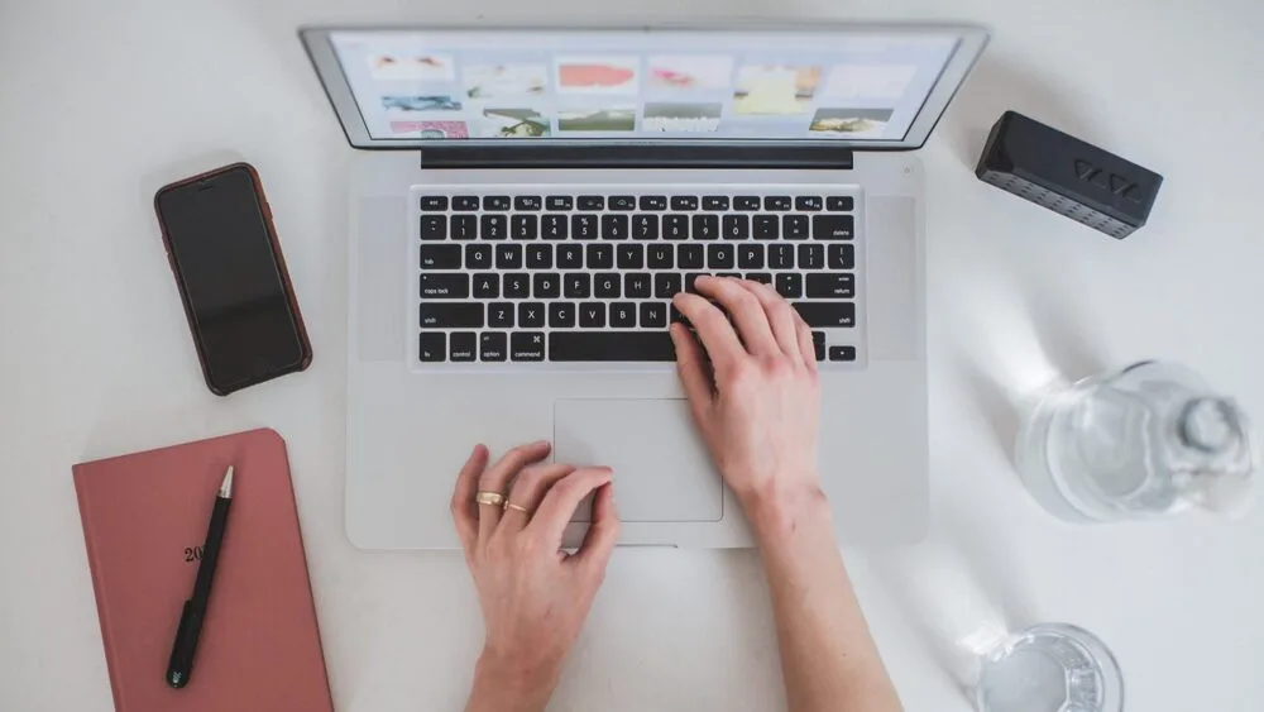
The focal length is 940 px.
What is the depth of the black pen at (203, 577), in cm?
73.2
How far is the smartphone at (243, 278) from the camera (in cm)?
76.4
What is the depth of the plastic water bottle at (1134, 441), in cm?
74.3
